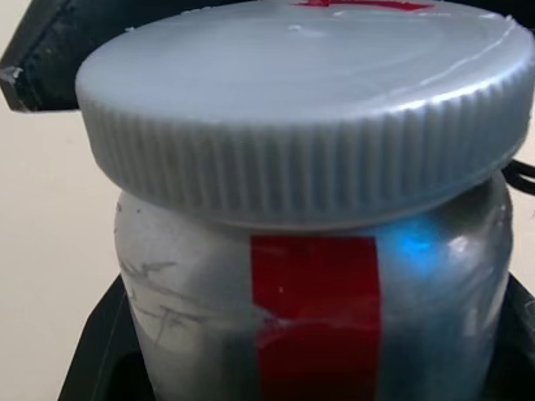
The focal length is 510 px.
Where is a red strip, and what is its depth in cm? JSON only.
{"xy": [317, 284], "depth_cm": 6.1}
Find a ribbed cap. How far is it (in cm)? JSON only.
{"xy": [320, 112], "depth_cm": 5.4}
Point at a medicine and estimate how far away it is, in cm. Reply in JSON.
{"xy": [305, 151], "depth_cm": 5.4}
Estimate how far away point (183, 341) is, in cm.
6.9
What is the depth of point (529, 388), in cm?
7.5
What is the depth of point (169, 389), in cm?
7.4
